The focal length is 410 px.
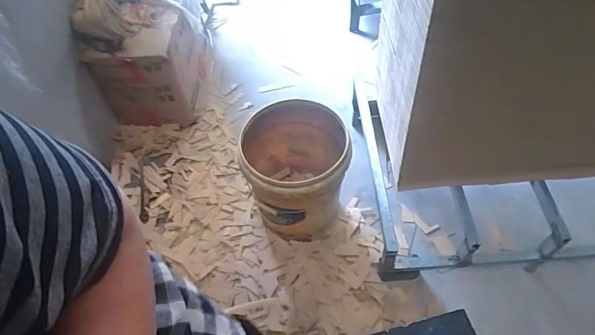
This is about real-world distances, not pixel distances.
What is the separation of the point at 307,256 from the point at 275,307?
0.624 ft

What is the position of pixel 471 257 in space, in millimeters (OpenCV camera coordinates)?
(498, 259, 1180)

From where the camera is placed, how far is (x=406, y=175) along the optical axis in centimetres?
115.9

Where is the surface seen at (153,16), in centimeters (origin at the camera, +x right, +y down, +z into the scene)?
(-51.9, -54.5, 148.7)

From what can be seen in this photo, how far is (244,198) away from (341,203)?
350 millimetres

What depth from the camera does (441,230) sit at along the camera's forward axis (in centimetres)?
139.4

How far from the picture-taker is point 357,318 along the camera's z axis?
1.193 m

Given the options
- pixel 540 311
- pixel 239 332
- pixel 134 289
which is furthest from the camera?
pixel 540 311

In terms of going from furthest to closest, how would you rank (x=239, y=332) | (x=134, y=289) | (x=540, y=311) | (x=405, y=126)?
(x=540, y=311)
(x=405, y=126)
(x=239, y=332)
(x=134, y=289)

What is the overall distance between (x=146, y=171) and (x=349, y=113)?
2.803 feet

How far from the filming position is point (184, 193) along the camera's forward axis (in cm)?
150.4

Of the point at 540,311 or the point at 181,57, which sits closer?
the point at 540,311

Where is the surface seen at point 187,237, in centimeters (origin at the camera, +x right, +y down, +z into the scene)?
(-37.8, 24.1, 141.1)

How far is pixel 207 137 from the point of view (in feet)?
5.513

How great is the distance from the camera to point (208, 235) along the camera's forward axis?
141.6 cm

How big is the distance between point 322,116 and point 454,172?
433 mm

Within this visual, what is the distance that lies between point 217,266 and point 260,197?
326mm

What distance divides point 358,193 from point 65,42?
1.138 m

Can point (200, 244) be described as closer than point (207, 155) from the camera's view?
Yes

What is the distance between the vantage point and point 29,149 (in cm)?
22.2

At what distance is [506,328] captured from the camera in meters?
1.194

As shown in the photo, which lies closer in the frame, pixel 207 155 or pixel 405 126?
pixel 405 126

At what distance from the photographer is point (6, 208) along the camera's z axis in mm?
193
